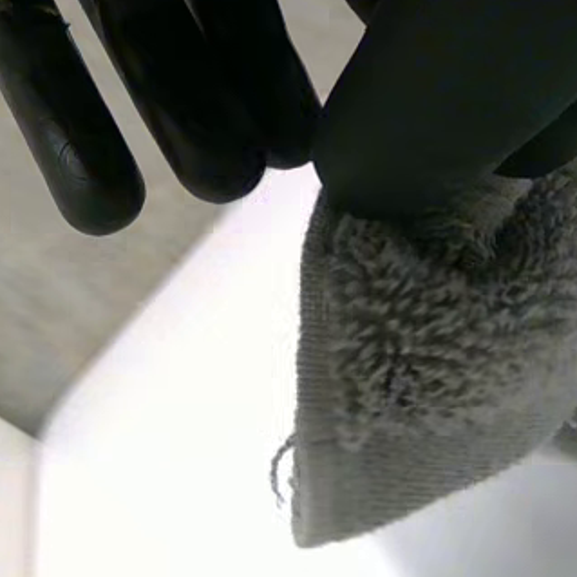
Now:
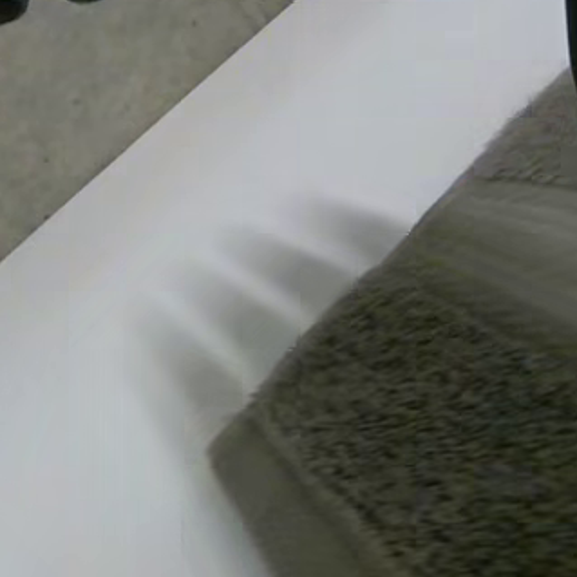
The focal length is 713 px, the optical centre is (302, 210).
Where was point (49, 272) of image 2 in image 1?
[259, 224]
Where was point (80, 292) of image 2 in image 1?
[285, 235]
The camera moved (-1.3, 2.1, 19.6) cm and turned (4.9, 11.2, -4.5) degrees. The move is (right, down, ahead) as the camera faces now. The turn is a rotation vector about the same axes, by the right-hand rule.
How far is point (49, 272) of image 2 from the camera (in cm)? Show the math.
In image 1: (259, 224)
Lens distortion: small
Corrected for the turn = (259, 224) rotated by (-4.9, -11.2, 4.5) degrees = (112, 278)
Parallax in x = 112 - 49 = 63 px
Pixels from centre = 112 - 302 = -190 px
Depth = (focal length * move right - pixels from centre * move ahead) / parallax = (713 * (-1.3) - (-190) * 19.6) / 63 = (-926.9 - (-3724)) / 63 = 2797.1 / 63 = 44.4 cm
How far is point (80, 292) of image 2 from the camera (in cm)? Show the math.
In image 1: (285, 235)
Lens distortion: small
Corrected for the turn = (285, 235) rotated by (-4.9, -11.2, 4.5) degrees = (138, 291)
Parallax in x = 138 - 80 = 58 px
Pixels from centre = 138 - 302 = -164 px
Depth = (focal length * move right - pixels from centre * move ahead) / parallax = (713 * (-1.3) - (-164) * 19.6) / 58 = (-926.9 - (-3214.4)) / 58 = 2287.5 / 58 = 39.4 cm
